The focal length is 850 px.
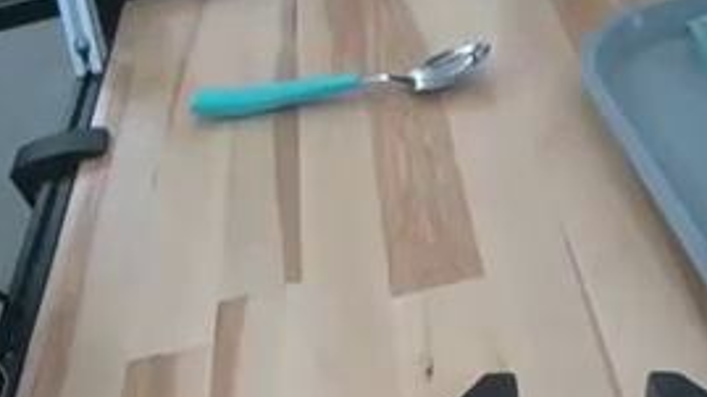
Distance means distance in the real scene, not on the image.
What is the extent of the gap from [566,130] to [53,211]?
306 millimetres

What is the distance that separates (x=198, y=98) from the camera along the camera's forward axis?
1.932ft

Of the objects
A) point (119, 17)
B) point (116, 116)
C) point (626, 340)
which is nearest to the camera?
point (626, 340)

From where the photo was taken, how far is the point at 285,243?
46.6 cm

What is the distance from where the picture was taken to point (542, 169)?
0.454 m

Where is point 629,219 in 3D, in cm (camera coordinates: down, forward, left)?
(1.0, 40.9, -13.7)

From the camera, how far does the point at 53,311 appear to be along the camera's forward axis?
473 mm

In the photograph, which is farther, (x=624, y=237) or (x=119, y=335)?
(x=119, y=335)

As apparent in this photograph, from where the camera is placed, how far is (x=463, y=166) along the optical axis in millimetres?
474

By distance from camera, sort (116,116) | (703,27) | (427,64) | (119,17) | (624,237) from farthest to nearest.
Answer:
1. (119,17)
2. (116,116)
3. (427,64)
4. (703,27)
5. (624,237)

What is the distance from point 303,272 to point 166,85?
0.777ft

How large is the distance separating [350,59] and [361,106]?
0.186 feet

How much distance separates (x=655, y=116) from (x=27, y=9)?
1.729 ft

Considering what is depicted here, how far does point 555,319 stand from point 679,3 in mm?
241

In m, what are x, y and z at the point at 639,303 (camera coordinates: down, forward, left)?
(0.047, 0.369, -0.129)

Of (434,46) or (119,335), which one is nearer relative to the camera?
(119,335)

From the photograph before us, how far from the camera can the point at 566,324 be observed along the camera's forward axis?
0.372 m

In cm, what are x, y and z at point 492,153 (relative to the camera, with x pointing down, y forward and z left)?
(-2.5, 47.5, -7.9)

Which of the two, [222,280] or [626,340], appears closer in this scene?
[626,340]

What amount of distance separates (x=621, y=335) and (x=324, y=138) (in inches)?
9.25

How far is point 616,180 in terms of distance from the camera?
433 millimetres

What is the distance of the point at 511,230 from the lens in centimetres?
42.6

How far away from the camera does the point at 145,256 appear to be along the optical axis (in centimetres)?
48.9
